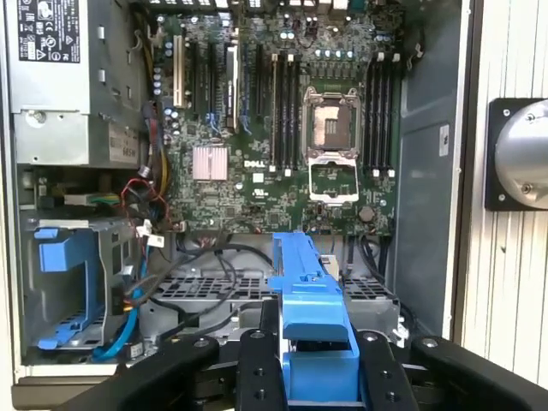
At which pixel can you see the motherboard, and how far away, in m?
(283, 146), 0.453 m

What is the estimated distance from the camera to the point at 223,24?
0.437 m

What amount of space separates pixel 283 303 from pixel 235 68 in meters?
0.326

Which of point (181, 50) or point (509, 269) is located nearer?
point (181, 50)

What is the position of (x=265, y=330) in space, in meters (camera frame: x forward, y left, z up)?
(0.115, 0.003, -0.041)

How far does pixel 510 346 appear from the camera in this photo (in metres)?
0.530

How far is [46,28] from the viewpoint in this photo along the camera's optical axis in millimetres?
289

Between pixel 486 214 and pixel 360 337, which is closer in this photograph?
pixel 360 337

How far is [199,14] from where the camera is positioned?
0.436 meters

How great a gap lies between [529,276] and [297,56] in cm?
48.2

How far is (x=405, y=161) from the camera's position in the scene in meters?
0.446

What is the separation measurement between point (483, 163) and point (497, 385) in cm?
50.3

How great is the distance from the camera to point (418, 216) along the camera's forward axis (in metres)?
0.404

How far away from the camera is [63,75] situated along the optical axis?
11.54 inches

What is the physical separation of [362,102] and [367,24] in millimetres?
102

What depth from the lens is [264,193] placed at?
46.1cm

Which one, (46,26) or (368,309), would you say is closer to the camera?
(46,26)

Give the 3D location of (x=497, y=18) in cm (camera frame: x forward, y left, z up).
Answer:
(47.7, -31.7, 27.3)
